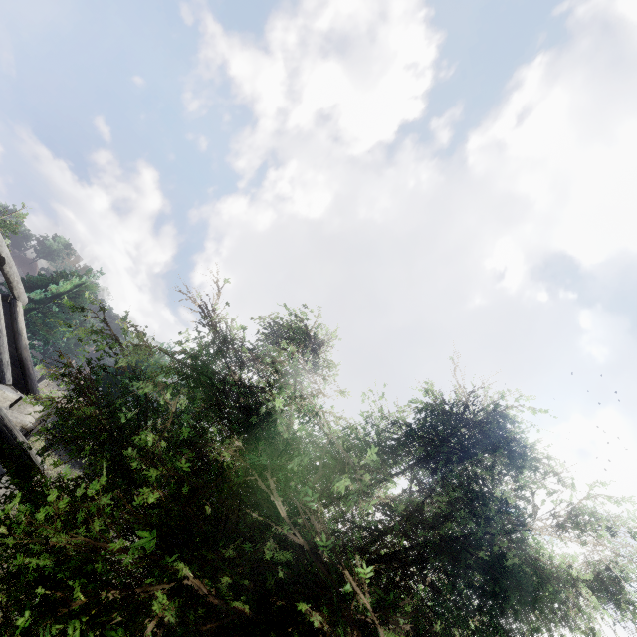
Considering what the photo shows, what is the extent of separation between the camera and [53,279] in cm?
2767

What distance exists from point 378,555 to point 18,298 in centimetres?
1731

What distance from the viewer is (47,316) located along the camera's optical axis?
26375 millimetres

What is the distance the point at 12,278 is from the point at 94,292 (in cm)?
1817

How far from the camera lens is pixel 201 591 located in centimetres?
100

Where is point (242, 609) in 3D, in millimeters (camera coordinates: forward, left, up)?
(1074, 257, -982)

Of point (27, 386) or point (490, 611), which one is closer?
point (490, 611)

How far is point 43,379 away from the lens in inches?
1326

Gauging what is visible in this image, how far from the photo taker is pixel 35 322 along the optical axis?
25.8m

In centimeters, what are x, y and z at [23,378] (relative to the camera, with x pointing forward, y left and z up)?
(1289, 1194, -244)

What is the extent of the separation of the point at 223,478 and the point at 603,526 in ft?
8.25

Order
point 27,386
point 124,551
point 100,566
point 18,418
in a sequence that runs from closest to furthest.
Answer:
point 100,566, point 124,551, point 18,418, point 27,386

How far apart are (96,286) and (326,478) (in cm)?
3263

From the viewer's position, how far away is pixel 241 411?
3.36 m

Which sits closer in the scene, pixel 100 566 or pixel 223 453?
pixel 100 566

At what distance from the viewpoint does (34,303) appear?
2633cm

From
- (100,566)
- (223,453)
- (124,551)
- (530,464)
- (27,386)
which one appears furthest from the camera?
(27,386)

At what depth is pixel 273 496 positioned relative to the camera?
4.13 feet

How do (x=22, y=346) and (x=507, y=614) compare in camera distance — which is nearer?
(x=507, y=614)

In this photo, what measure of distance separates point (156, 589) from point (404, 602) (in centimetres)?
91

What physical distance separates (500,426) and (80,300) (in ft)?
110

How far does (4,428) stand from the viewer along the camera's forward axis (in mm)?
5539

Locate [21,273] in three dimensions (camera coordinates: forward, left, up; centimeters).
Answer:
(7875, 7346, 1120)
